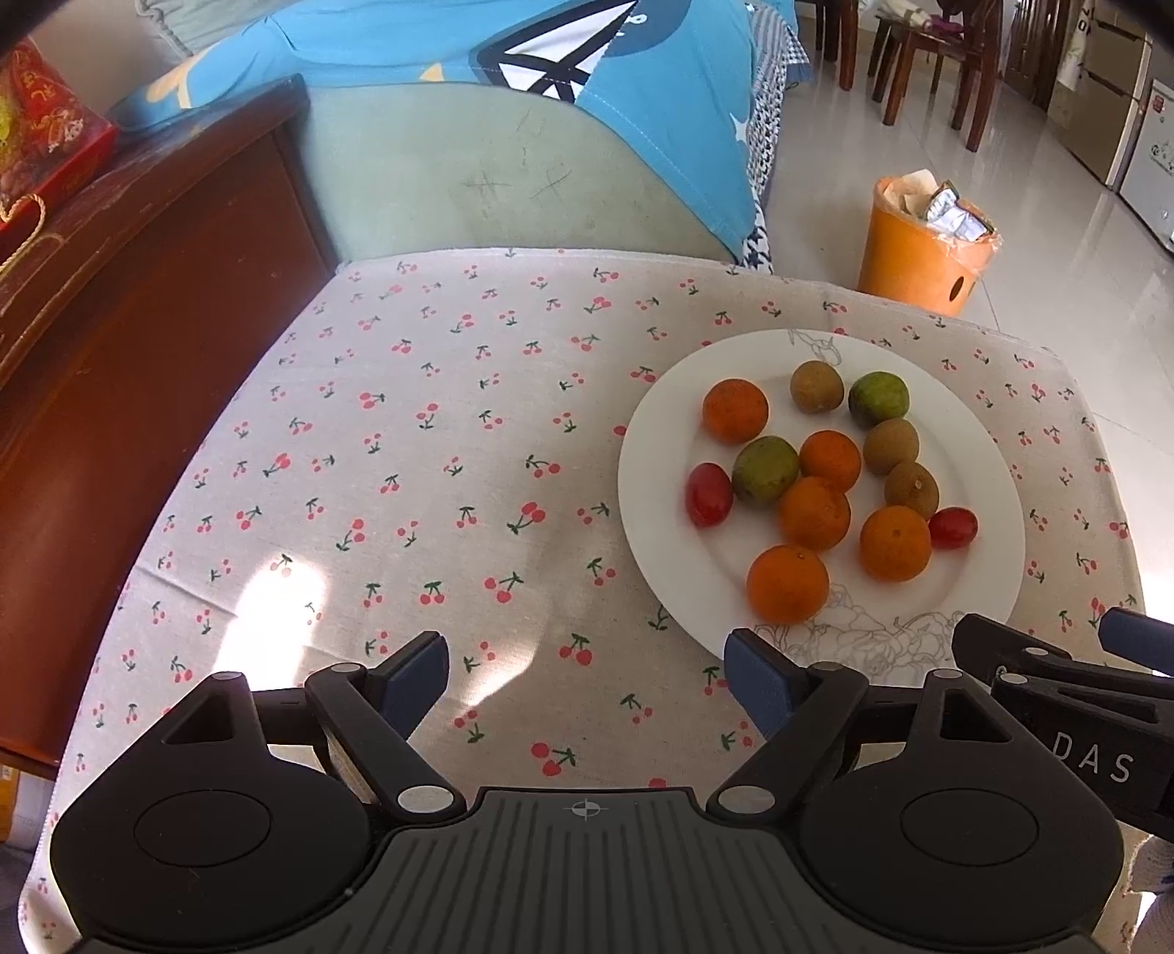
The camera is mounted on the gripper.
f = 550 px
Moving the orange bin near 927,269 toward the tomato near 706,488: is that a move to the left or to the right in this view?
left

Is the orange bin near 927,269 found to the left or right of the blue cloth near 670,78 in this wrist-cam image?
right

In terms of the image's left and right, which way does the blue cloth near 670,78 go to reach the white plate near 886,630?
right

To reach where the orange bin near 927,269 sits, must the tomato near 706,488 move closer to the camera or farther from the camera?
farther

From the camera's viewpoint, does the blue cloth near 670,78 sit closer or farther than the orange bin near 927,269?
closer

hey, quick one: if someone slid the white plate near 886,630 over to the orange bin near 927,269, would it be getting closer to the camera or farther from it?
farther

Is the tomato near 706,488 too wide to fit between gripper fingers opened all the way to 2 inches?
No

Which way does the orange bin near 927,269 have to go in the picture to reach the white plate near 886,630? Up or down?
down

